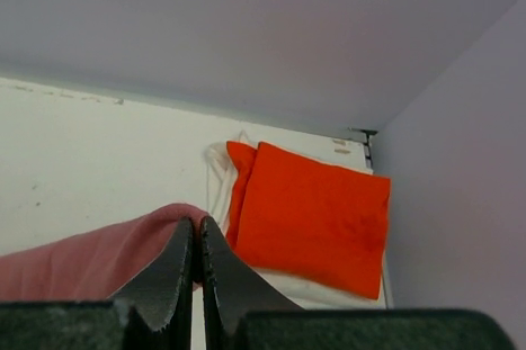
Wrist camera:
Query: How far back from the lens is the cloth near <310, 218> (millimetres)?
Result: I'd estimate 655 mm.
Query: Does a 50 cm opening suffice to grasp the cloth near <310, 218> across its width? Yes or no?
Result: yes
